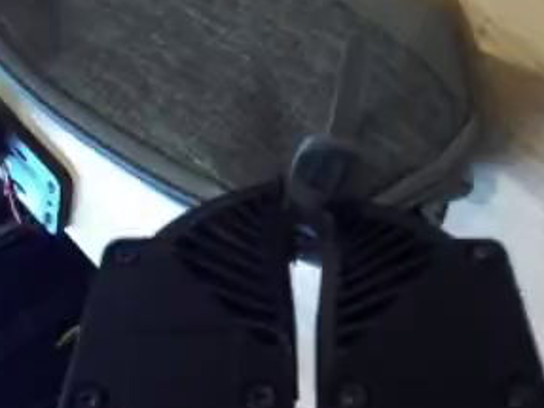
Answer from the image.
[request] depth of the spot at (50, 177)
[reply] roughly 486 mm
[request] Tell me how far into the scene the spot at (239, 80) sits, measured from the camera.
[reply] roughly 213 mm
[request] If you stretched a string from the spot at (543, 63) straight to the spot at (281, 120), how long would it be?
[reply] roughly 86 mm
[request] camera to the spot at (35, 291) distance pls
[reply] roughly 1525 mm
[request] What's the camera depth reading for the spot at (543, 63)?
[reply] roughly 216 mm
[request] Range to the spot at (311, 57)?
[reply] roughly 215 mm
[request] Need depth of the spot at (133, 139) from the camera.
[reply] roughly 215 mm
